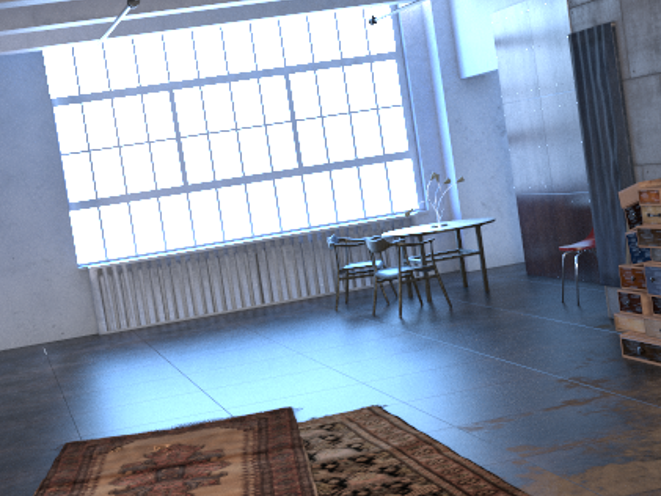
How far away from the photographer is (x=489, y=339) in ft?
39.6

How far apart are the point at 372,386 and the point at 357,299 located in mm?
6386

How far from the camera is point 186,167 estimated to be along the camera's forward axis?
1780 cm

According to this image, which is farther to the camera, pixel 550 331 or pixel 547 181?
pixel 547 181

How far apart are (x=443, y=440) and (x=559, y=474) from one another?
132 cm

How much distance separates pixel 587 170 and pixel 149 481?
18.0 feet

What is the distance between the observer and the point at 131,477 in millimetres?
8432

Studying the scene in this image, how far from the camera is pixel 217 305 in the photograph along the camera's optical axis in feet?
57.7

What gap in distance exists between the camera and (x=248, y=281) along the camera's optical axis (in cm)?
1771

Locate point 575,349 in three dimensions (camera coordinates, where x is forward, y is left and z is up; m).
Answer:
(10.91, -1.92, -0.79)

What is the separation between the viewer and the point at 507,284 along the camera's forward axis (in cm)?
1602

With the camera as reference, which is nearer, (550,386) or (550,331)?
(550,386)

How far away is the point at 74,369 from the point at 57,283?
327 cm

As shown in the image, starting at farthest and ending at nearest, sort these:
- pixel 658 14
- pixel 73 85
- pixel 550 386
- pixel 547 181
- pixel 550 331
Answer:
pixel 73 85, pixel 547 181, pixel 550 331, pixel 658 14, pixel 550 386

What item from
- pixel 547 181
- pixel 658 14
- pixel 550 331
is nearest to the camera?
pixel 658 14

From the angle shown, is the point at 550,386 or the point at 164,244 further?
the point at 164,244

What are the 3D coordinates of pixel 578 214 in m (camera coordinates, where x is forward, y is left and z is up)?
(15.09, -2.68, 0.36)

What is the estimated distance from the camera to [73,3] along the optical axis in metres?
13.8

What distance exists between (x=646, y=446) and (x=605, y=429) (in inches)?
21.9

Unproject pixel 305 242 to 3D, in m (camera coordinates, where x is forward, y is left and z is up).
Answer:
(17.84, 0.32, 0.07)

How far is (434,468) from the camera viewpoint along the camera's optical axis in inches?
299

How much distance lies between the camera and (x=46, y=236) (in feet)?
56.7

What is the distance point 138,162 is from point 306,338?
4.71 metres
